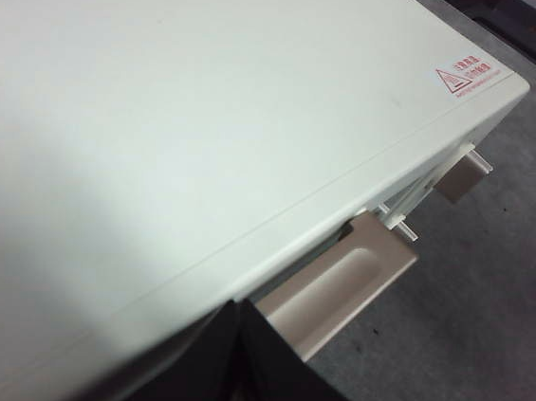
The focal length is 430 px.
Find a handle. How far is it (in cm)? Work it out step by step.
Pixel: (346, 283)
Opposite edges: (315, 259), (361, 309)
Size in pixels = sqrt((361 - 315)^2 + (309 - 259)^2) = 68 px
Actual size ≈ 2.1 cm
Distance from the camera = focal length * actual size / size in pixels = 430 * 2.1 / 68 = 13.3 cm
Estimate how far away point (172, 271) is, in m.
0.12
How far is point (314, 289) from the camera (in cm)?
14.0
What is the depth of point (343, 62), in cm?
19.6
